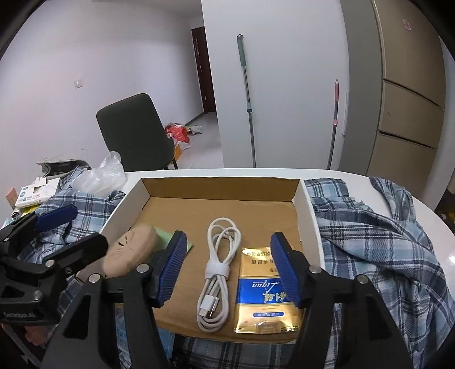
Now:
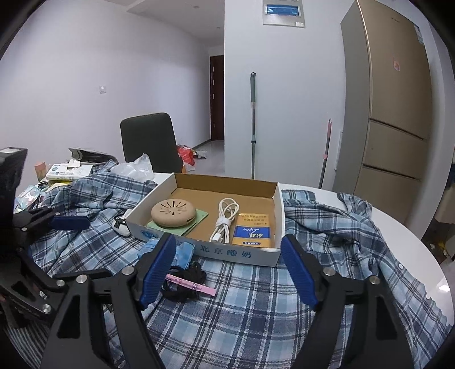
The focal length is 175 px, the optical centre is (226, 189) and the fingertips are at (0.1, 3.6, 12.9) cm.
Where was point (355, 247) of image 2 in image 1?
[414, 290]
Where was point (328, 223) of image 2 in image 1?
[381, 249]
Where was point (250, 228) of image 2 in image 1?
[263, 282]
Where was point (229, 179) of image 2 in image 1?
[224, 180]
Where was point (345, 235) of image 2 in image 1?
[405, 272]
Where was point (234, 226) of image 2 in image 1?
[236, 278]
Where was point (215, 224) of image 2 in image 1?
[204, 274]
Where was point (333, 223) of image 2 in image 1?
[389, 250]
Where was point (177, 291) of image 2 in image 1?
out of view
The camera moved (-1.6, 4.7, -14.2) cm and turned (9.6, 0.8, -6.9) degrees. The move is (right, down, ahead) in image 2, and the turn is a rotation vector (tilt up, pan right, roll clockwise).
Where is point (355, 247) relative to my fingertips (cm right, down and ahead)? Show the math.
In image 1: (414, 290)
Lens distortion: too large to triangulate
Depth ≈ 19.0 cm
Right of the camera ≈ 18.4 cm
Down from the camera ≈ 8.3 cm
From the fingertips = (right, down, depth) - fingertips = (18.4, 8.3, 19.0) - (0.1, 3.6, 12.9) = (18.3, 4.7, 6.1) cm
Between the fingers? no
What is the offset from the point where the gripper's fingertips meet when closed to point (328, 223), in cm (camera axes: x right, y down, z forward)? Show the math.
In image 1: (381, 249)
Lens distortion: too large to triangulate
Depth ≈ 25.2 cm
Right of the camera ≈ 17.0 cm
Down from the camera ≈ 5.6 cm
From the fingertips = (right, down, depth) - fingertips = (17.0, 5.6, 25.2) - (0.1, 3.6, 12.9) = (16.9, 2.0, 12.3) cm
Between the fingers? no
